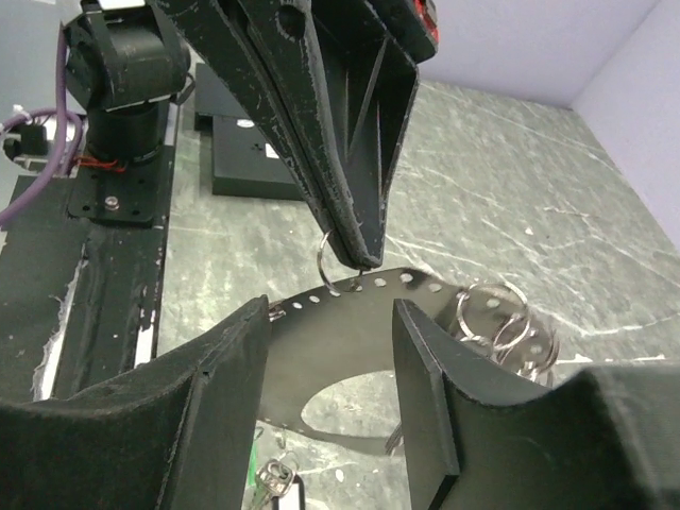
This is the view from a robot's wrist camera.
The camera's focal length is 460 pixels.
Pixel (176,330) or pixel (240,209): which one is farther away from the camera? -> pixel (240,209)
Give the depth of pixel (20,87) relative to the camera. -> 0.483 m
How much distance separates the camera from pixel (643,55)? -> 0.750 m
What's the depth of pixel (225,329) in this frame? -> 0.116 m
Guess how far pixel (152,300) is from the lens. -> 0.383 m
